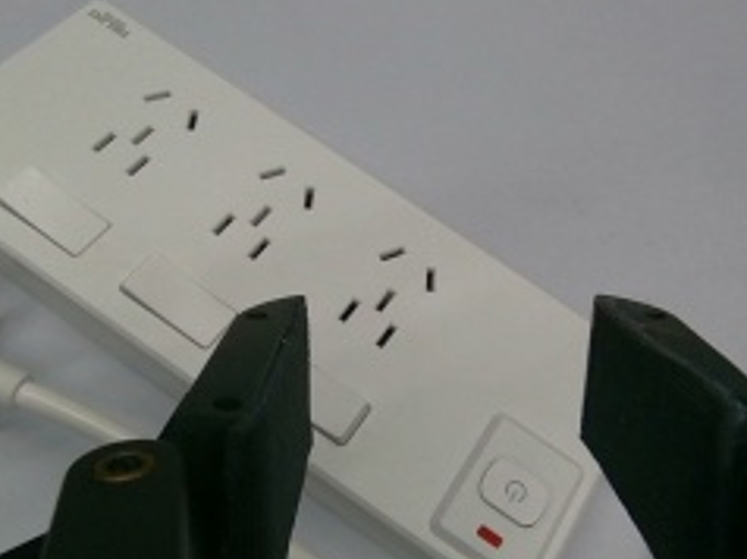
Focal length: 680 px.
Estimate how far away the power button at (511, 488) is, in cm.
17.5
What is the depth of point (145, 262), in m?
0.185
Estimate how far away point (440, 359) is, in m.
0.189
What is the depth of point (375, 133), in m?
0.247
